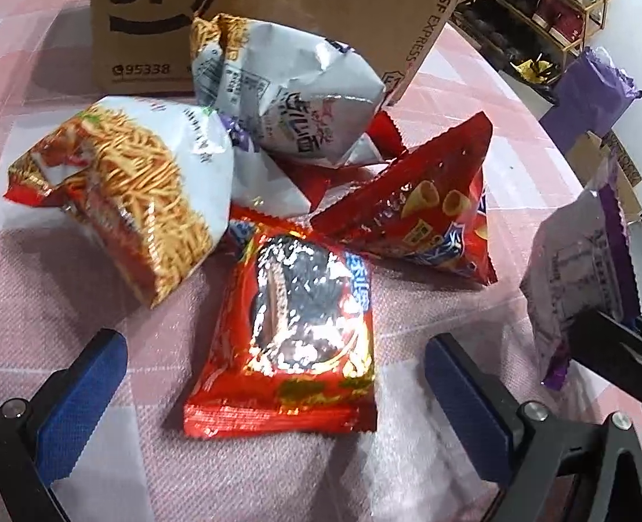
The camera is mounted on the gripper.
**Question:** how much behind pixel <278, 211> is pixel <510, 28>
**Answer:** Approx. 1.455 m.

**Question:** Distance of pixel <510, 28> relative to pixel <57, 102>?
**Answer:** Approx. 2.343 m.

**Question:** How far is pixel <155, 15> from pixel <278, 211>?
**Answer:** Approx. 0.116 m.

